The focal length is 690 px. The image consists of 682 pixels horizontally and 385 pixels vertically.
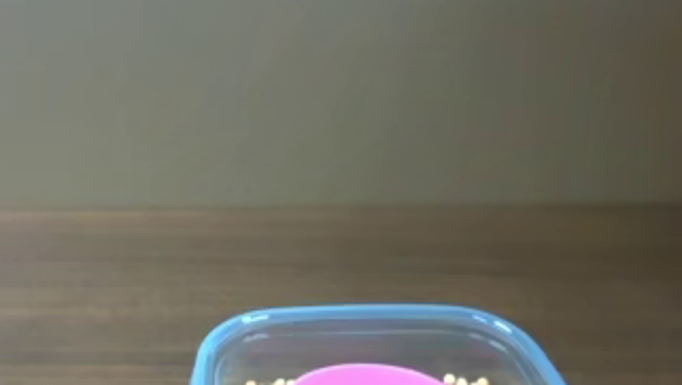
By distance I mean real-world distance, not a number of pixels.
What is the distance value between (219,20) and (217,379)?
0.348 meters

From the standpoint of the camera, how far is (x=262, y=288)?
497 millimetres

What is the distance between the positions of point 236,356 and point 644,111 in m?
0.488

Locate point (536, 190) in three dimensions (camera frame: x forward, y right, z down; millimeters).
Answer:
(671, 181, -1)

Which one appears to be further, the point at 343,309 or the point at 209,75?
the point at 209,75

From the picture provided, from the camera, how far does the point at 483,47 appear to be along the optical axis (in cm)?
60.8

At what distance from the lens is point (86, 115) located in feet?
1.888

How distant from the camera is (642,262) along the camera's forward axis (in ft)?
1.893

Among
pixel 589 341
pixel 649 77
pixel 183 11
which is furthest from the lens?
pixel 649 77

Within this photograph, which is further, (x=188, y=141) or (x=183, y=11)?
(x=188, y=141)

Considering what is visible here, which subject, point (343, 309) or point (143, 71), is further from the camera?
point (143, 71)

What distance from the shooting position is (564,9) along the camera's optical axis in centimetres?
60.7

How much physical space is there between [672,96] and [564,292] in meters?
0.245

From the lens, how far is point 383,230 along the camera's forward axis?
0.602 meters

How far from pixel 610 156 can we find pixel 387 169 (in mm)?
209

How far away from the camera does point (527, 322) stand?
18.89 inches

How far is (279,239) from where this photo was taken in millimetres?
572

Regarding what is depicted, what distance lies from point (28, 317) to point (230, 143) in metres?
0.236

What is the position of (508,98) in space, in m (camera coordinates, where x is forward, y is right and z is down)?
(0.630, 0.145, -0.082)

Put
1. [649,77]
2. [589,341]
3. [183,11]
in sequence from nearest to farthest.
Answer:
[589,341] → [183,11] → [649,77]

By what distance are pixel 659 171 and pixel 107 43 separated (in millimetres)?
516

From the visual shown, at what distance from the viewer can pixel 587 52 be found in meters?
0.625

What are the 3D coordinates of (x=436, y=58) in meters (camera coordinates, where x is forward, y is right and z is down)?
(0.606, 0.079, -0.113)
